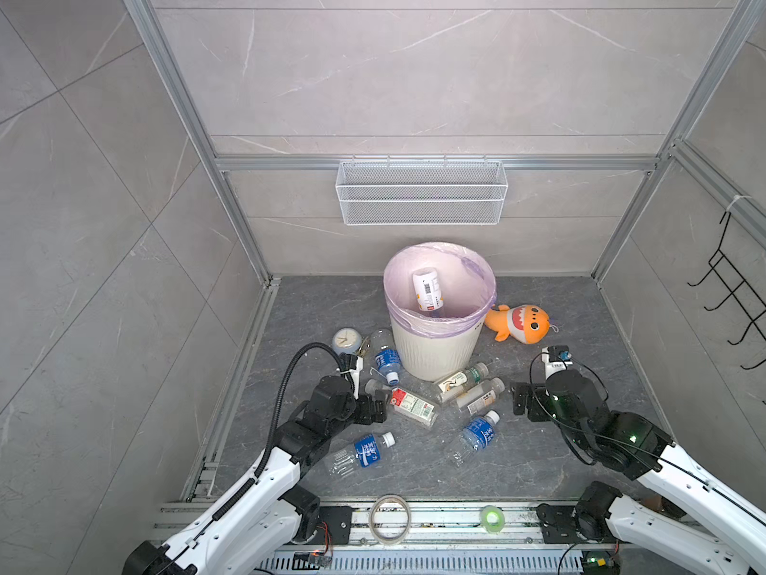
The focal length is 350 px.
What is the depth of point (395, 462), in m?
0.839
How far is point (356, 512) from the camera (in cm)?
77.8
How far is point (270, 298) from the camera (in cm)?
119.8
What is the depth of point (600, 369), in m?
1.001
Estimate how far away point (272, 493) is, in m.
0.518
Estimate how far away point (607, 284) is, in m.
1.235
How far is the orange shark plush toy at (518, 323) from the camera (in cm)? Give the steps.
Opposite edges: (518, 304), (518, 342)
Real size ≈ 11.2 cm
Size in the image = 342 − 304 = 38 px
Depth = focal length × real size ÷ size in the image = 350 × 11.2 ÷ 38 = 103.2 cm
